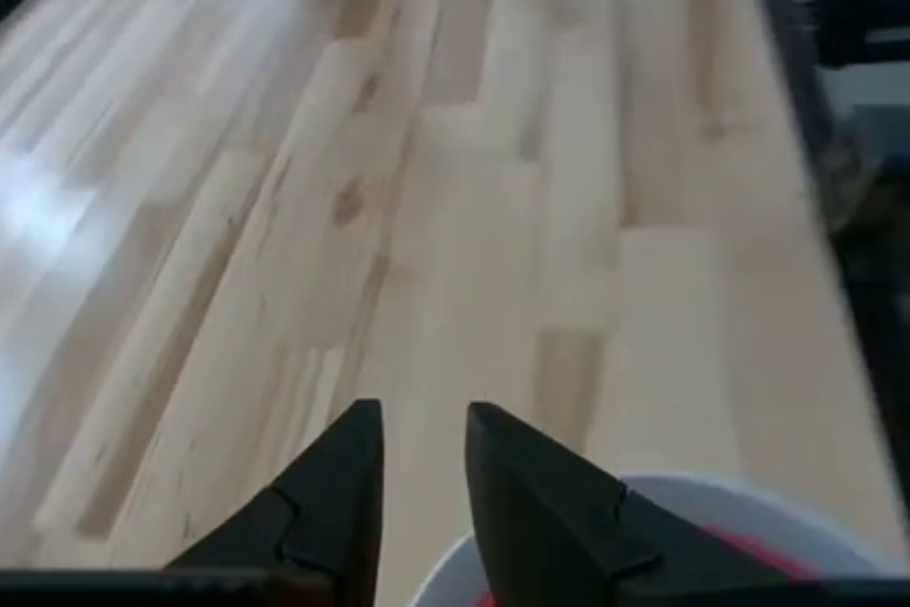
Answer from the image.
[request] Figure out if the end effector must move up or down in its own image frame to point at the white bowl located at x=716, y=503.
[reply] Down.
[request] If the end effector travels 1 inch straight along where it's pointed, does it stop short of the white bowl? (yes/no)
[reply] Yes.
[request] Tell me if the white bowl is further right than the fingers. (yes/no)
[reply] Yes.
